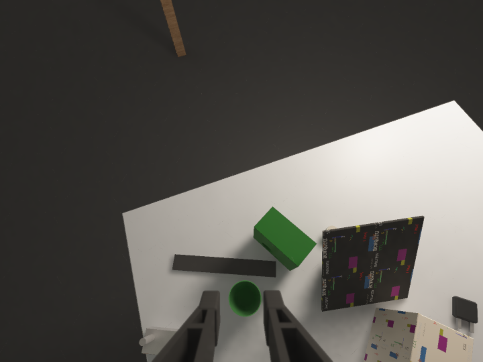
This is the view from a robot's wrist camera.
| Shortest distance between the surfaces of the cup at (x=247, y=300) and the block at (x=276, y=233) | 0.072 m |
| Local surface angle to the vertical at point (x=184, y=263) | 90° |
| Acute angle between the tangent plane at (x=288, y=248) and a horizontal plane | 0° |
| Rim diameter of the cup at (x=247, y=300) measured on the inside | 0.056 m |
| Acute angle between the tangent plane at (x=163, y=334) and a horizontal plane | 0° |
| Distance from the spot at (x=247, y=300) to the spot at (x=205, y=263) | 0.114 m |
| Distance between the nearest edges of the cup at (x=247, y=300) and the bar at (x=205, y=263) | 0.021 m |
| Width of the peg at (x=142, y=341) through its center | 0.012 m |
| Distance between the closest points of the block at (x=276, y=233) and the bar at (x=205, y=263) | 0.005 m |
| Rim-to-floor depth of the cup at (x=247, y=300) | 0.076 m |
